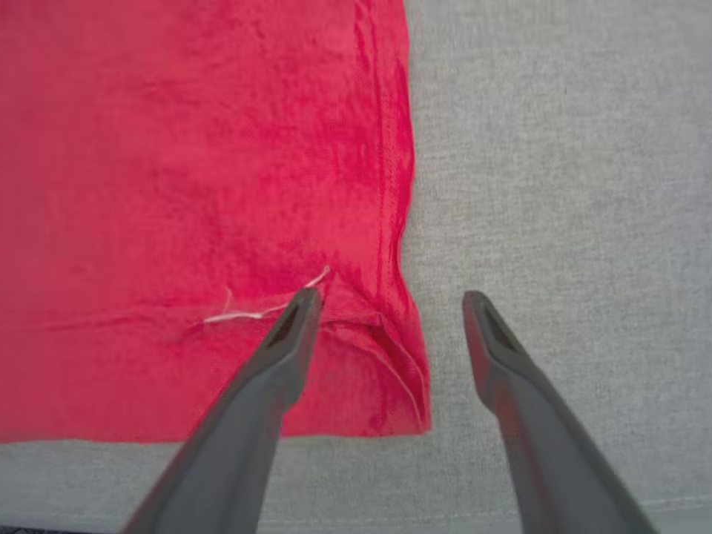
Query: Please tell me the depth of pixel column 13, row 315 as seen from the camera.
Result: 16.7 cm.
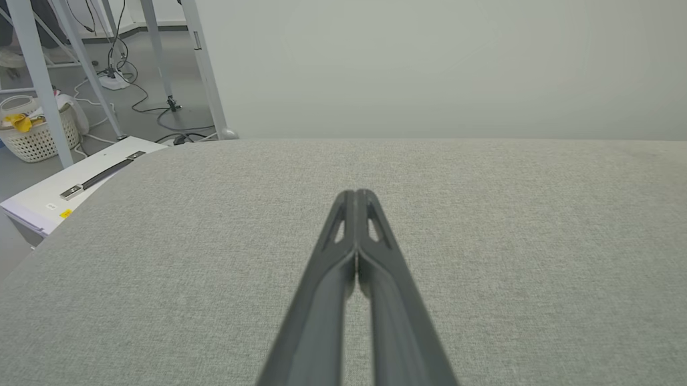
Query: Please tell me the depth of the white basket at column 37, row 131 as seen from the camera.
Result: 97.6 cm.
